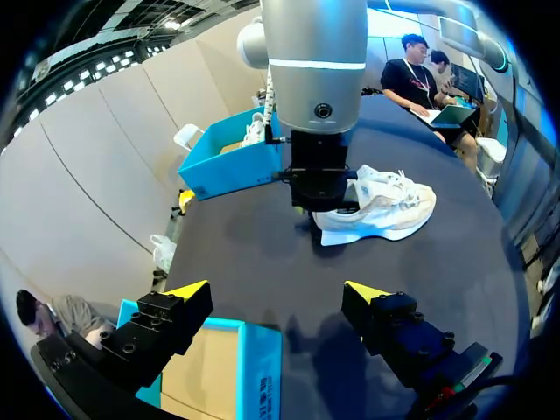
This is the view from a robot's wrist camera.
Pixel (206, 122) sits 2.302 meters from the camera.
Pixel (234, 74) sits 1.939 meters from the camera.
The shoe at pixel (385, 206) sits 0.279 meters from the camera.
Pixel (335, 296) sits 0.299 meters from the camera.
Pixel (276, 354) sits 0.240 meters from the camera.
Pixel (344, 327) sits 0.257 meters from the camera.
